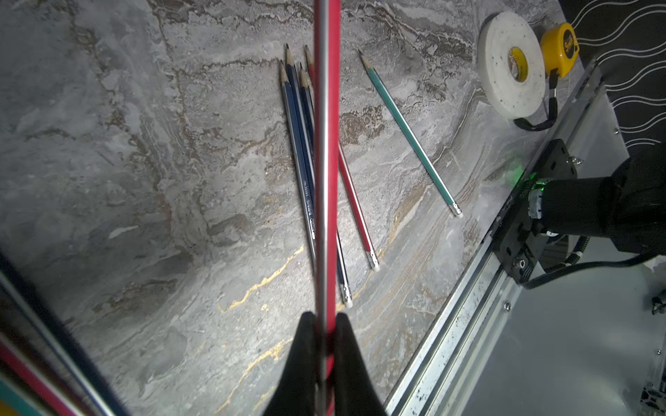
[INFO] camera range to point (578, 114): 36.6 cm
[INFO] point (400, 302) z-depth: 21.8 cm
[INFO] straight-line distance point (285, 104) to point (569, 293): 44.9 cm
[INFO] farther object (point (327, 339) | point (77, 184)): point (77, 184)
